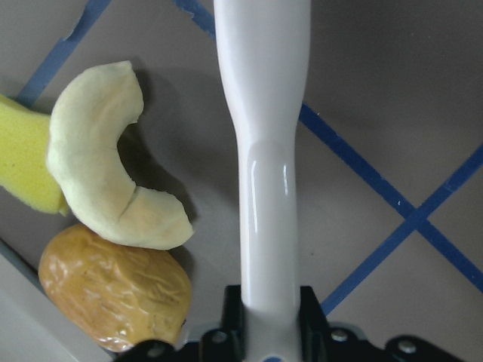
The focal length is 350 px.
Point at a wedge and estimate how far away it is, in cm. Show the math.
Location: (23, 161)
Endpoints: (14, 101), (37, 210)
Size in the image = sqrt((37 - 14)^2 + (210 - 101)^2) = 111 px
Real size ≈ 6.2 cm
Distance = focal length * real size / size in the image = 350 * 6.2 / 111 = 19.5 cm
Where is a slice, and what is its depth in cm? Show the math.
Location: (105, 188)
Endpoints: (75, 78), (138, 247)
Size in the image = sqrt((138 - 75)^2 + (247 - 78)^2) = 180 px
Real size ≈ 9.6 cm
Distance = focal length * real size / size in the image = 350 * 9.6 / 180 = 18.7 cm
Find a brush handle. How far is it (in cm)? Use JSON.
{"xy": [265, 181], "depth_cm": 13.2}
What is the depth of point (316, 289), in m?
0.239
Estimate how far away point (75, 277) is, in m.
0.191
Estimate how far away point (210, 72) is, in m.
0.210
